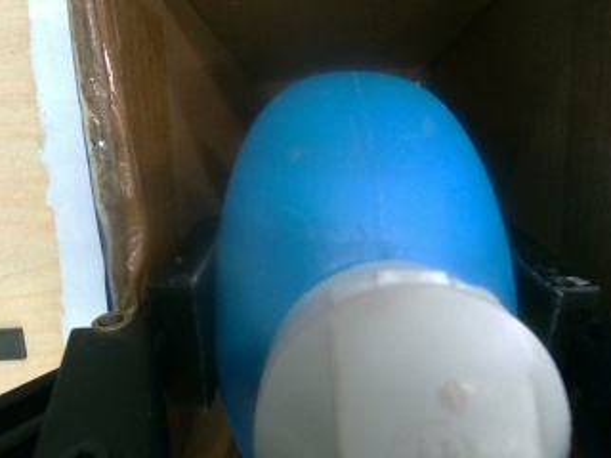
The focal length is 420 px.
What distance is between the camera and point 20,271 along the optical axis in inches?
10.60

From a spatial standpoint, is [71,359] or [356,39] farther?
[356,39]

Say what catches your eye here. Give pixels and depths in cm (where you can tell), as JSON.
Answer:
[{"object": "white cap", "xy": [413, 373]}, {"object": "blue bulb", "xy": [365, 220], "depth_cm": 7.3}]

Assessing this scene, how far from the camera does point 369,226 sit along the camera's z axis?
0.239ft

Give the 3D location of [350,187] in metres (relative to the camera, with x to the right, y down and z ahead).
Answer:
(0.008, -0.007, 0.075)

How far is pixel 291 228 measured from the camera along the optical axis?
7.5 centimetres

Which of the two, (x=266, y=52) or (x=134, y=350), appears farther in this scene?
(x=266, y=52)

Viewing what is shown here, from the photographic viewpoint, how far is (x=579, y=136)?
93mm

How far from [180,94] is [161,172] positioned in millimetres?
24

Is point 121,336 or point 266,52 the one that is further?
point 266,52

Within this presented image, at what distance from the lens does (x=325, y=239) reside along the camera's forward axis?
7.3 cm

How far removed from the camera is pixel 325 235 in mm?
73

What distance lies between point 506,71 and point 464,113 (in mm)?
35

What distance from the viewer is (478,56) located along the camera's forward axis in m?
0.14

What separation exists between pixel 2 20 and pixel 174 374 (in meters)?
0.28

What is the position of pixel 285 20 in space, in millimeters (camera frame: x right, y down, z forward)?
(-6, -66, 130)

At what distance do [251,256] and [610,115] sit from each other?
0.254ft

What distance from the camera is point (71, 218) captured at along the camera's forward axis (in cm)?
24.8
